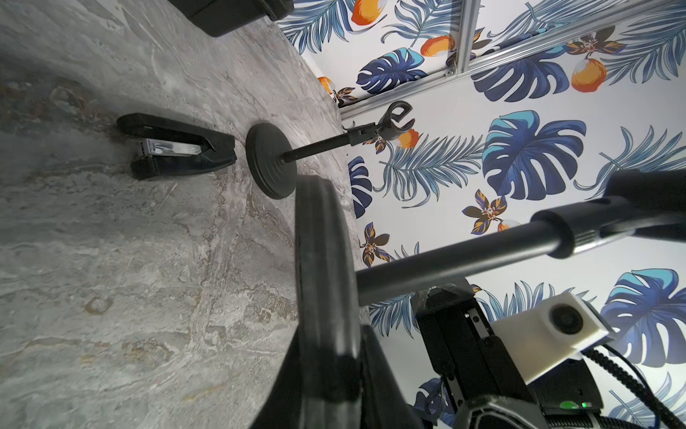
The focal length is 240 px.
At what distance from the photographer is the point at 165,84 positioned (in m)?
0.234

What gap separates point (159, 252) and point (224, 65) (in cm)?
24.5

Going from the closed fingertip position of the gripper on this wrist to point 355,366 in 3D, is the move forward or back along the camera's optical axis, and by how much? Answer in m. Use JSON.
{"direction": "back", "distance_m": 0.030}

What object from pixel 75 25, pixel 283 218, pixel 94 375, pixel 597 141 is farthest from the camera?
pixel 597 141

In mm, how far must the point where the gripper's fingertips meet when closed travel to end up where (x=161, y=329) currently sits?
179

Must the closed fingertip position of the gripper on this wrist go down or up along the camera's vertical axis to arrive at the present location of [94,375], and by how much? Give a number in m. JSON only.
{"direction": "down", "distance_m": 0.054}

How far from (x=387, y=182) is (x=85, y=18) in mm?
713

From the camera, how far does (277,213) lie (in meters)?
0.371

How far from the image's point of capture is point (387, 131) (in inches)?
12.76

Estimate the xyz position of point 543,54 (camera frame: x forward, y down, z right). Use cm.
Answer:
(68.0, -39.3, 58.4)

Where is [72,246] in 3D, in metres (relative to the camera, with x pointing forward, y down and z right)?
(0.155, 0.026, -0.171)

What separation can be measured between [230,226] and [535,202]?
74.2cm

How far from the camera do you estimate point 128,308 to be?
0.578 feet

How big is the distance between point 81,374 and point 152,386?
0.159 ft

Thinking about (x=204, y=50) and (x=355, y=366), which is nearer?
(x=355, y=366)

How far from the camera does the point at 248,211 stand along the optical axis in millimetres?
313

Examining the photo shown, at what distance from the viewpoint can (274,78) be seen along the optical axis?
1.460ft

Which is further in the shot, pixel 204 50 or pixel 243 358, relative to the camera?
pixel 204 50

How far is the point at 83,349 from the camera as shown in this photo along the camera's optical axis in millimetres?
151

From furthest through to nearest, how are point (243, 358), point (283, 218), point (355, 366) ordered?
point (283, 218), point (243, 358), point (355, 366)

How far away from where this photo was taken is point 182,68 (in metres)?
0.256

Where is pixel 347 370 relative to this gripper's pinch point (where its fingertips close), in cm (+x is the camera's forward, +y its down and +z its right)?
(-3.1, -0.8, 0.2)

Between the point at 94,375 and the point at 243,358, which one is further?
the point at 243,358

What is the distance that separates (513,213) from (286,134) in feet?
2.057

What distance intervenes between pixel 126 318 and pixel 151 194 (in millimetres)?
91

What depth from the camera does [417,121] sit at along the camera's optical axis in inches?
30.96

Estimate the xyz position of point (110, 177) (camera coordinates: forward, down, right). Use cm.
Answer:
(17.9, -1.7, -17.0)
